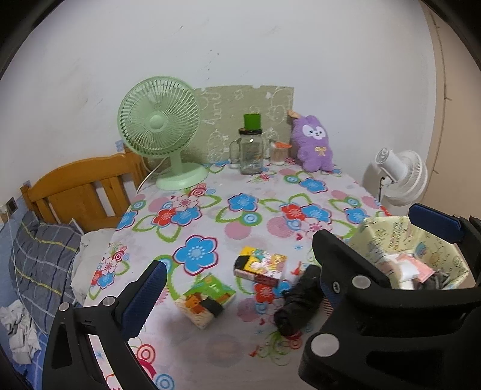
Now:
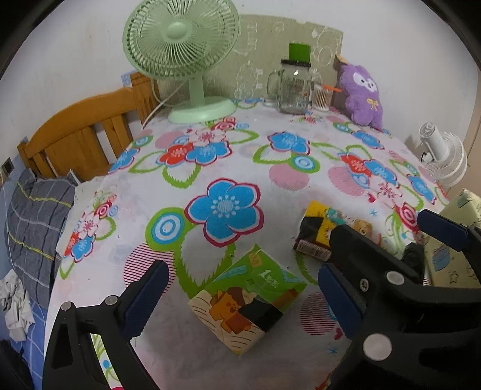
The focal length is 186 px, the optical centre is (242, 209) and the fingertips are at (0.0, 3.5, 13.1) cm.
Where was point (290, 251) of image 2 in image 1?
[232, 276]
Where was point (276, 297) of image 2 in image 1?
[218, 297]
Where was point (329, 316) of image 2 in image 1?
[256, 311]
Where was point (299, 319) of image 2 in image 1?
[236, 312]
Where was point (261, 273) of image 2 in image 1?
[210, 285]
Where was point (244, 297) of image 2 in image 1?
[202, 297]
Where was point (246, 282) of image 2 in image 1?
[203, 289]
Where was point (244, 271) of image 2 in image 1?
[201, 285]
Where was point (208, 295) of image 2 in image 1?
[184, 296]
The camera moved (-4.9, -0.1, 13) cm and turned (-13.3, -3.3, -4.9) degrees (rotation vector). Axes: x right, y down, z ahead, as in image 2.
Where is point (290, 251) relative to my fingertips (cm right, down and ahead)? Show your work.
In image 1: (232, 276)
Lens distortion: small
Without the rotation = (232, 276) rotated by (13.3, 3.3, 4.9) degrees = (239, 230)
Shift in x = 239 - 290 = -51 px
Pixels from centre = 239 - 242 = -3 px
Depth = (focal length × move right - pixels from centre × move ahead) / shift = (186 × (-4.9) - (-3) × 13) / (-51) = (-911.4 - (-39)) / (-51) = -872.4 / (-51) = 17.1 cm
Right of the camera ≈ 4.6 cm
Down from the camera ≈ 4.1 cm
From the fingertips = (right, down, depth) - fingertips = (4.6, 4.1, 17.1) - (0.0, 3.5, 13.1) = (4.6, 0.6, 4.0) cm
Would the fingertips close on that exact spot? no
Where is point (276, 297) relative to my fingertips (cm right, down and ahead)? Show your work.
In image 1: (218, 297)
Lens distortion: too large to triangulate
Estimated depth ≈ 11.2 cm
Right of the camera ≈ 2.2 cm
Down from the camera ≈ 5.8 cm
From the fingertips = (right, down, depth) - fingertips = (2.2, 5.8, 11.2) - (0.0, 3.5, 13.1) = (2.2, 2.3, -1.9) cm
Would the fingertips close on that exact spot? maybe
